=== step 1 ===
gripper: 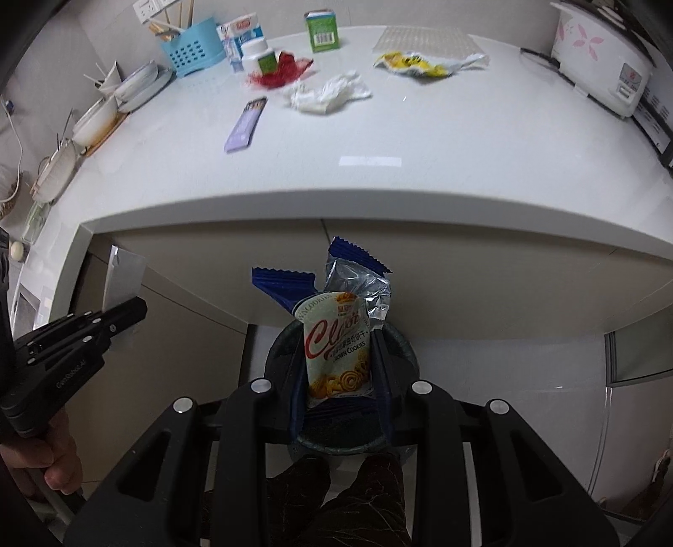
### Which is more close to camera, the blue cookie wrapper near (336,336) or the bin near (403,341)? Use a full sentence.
Between the blue cookie wrapper near (336,336) and the bin near (403,341), the one more in the foreground is the blue cookie wrapper.

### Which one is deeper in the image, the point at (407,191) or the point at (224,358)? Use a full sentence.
Of the point at (224,358) and the point at (407,191), the one with the larger depth is the point at (224,358).

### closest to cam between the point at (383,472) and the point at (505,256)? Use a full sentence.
Between the point at (383,472) and the point at (505,256), the one that comes first in depth is the point at (505,256).

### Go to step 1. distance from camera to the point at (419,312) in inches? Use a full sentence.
The distance from the camera to the point at (419,312) is 20.0 in.

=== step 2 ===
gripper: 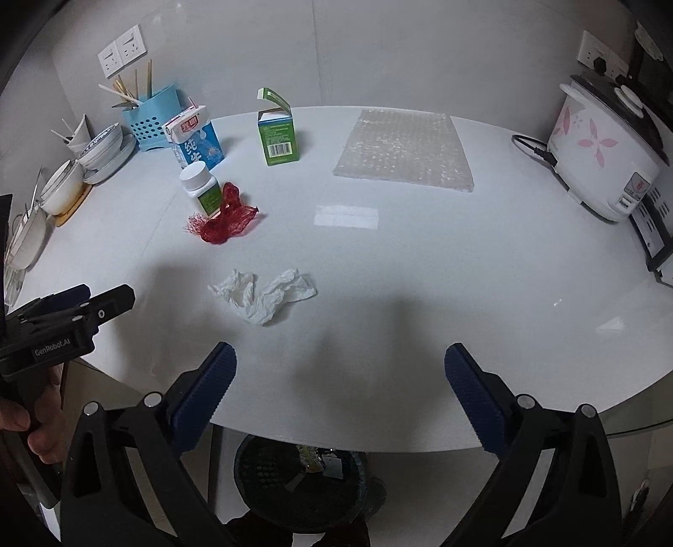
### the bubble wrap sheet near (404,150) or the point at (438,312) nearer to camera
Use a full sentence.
Out of the bubble wrap sheet near (404,150) and the point at (438,312), closest to the camera is the point at (438,312).

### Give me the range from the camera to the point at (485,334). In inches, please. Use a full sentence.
Along the camera's viewing axis, the point at (485,334) is 8.5 in out.

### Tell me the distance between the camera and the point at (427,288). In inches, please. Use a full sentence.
Looking through the camera, the point at (427,288) is about 9.5 in away.

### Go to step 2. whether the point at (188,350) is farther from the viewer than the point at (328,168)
no

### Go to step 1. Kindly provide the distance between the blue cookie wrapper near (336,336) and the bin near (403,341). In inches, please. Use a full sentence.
Going straight from the blue cookie wrapper near (336,336) to the bin near (403,341) covers 14.9 in.

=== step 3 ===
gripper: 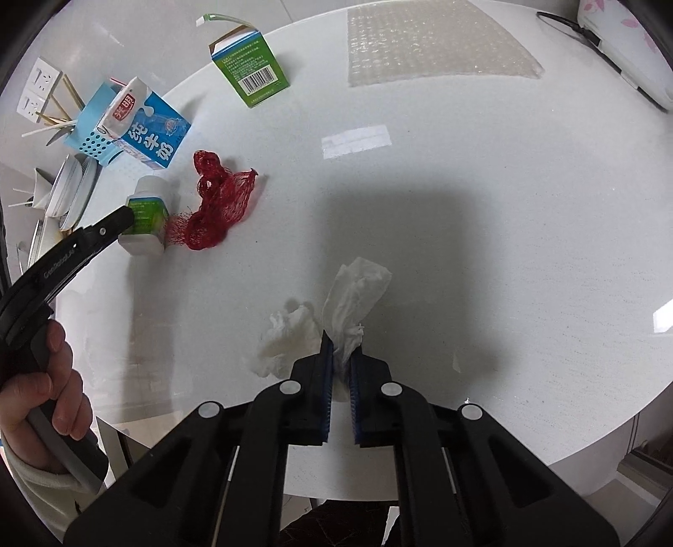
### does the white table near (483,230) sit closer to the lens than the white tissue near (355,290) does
no

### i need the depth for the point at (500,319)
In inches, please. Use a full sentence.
The distance from the camera to the point at (500,319) comes out to 4.8 in.

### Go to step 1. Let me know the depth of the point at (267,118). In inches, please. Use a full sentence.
The distance between the lens and the point at (267,118) is 9.4 in.

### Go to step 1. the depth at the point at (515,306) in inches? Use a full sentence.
The depth of the point at (515,306) is 16.7 in.

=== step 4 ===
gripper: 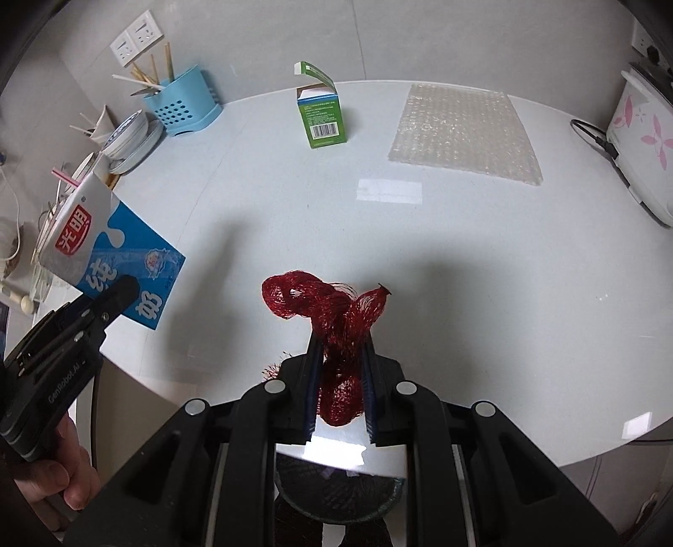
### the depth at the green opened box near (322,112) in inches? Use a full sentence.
Along the camera's viewing axis, the green opened box near (322,112) is 10.2 in out.

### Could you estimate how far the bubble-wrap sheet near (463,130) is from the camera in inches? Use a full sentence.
As far as I can tell, the bubble-wrap sheet near (463,130) is 11.1 in from the camera.

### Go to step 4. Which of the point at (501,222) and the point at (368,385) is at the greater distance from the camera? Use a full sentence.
Of the point at (501,222) and the point at (368,385), the one farther from the camera is the point at (501,222).

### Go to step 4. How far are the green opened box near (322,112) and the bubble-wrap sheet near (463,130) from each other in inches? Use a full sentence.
The real-world distance between the green opened box near (322,112) and the bubble-wrap sheet near (463,130) is approximately 7.3 in.

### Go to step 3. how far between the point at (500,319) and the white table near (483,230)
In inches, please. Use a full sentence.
Going straight from the point at (500,319) to the white table near (483,230) covers 2.0 in.

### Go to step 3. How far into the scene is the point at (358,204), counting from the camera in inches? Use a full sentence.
The range from the camera to the point at (358,204) is 6.2 in.

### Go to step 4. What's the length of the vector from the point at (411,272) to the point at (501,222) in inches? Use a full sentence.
Between the point at (411,272) and the point at (501,222), the distance is 4.4 in.

